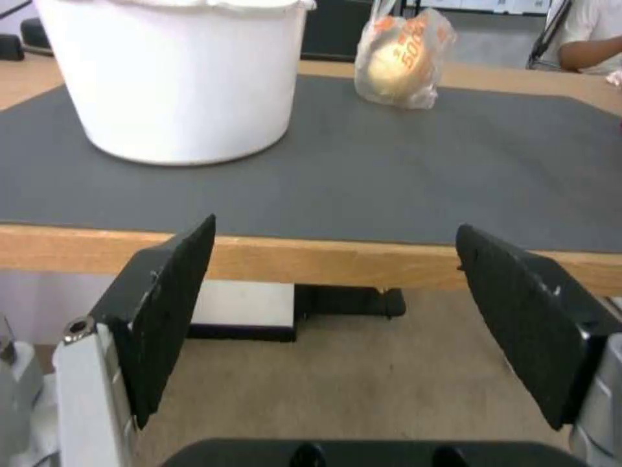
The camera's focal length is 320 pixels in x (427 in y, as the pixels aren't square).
The estimated depth of the bowl @ (175, 78) from the camera is 22.7 cm.
In camera coordinates, the bun @ (398, 61) has a depth of 40.5 cm.
From the camera's viewpoint, the closer of point (34, 333) and point (319, 165) is point (319, 165).
The range from the camera to point (451, 266) is 22.6 cm.
The 3D distance between the bowl @ (175, 78) and point (34, 333) comes to 121.0 cm.
The picture puts point (192, 61) at a depth of 22.3 cm.
The distance between the camera and point (95, 344) comes out to 7.0 cm.
The camera sees point (227, 30) at a depth of 22.1 cm.
